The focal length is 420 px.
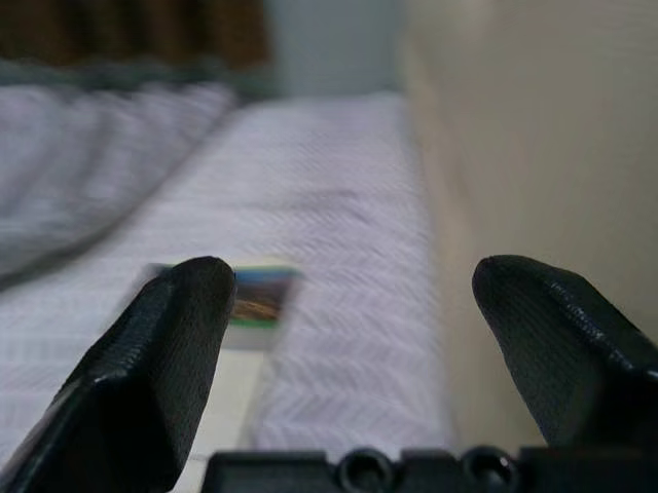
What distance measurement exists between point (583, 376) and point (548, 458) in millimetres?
21

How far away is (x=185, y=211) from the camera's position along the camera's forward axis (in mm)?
666

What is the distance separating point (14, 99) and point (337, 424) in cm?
113.3

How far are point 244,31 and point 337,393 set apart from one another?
31.78 inches

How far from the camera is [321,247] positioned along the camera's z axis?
0.562 meters

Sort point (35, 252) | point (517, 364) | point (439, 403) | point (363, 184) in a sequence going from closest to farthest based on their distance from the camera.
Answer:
1. point (517, 364)
2. point (439, 403)
3. point (35, 252)
4. point (363, 184)

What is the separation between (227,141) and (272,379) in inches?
23.67

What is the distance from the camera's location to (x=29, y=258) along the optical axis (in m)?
0.528

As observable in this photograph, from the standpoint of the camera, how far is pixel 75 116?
0.924 meters

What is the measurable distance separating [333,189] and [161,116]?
474 millimetres

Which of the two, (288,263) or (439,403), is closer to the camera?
(439,403)

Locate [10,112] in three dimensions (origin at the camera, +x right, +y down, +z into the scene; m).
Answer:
(-0.740, -0.308, 0.959)

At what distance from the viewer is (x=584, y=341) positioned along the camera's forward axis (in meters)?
0.066

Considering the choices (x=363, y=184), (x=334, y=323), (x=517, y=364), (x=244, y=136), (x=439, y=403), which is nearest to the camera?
(x=517, y=364)

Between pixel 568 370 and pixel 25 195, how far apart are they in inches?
32.55

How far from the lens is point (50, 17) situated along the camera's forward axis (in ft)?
2.905

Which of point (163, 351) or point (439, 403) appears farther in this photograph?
point (439, 403)

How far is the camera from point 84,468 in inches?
2.20

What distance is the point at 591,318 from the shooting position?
6.7 cm

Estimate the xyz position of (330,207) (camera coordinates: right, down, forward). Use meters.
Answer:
(0.001, -0.056, 0.639)

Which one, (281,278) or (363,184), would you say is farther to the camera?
(363,184)

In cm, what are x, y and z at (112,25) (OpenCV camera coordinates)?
(-48.2, -48.7, 91.3)

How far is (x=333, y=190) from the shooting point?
26.74 inches
